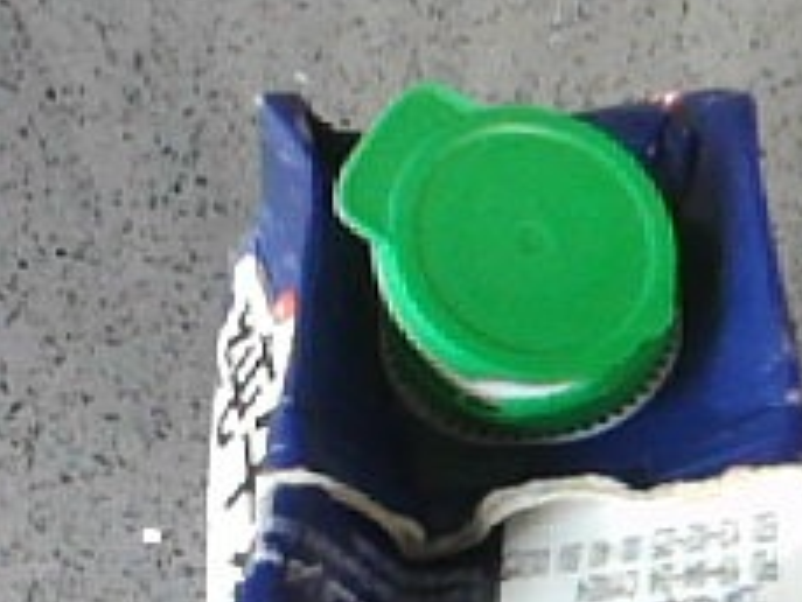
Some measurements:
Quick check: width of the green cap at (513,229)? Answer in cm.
~3.0 cm
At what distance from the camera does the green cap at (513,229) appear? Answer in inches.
~6.7 in
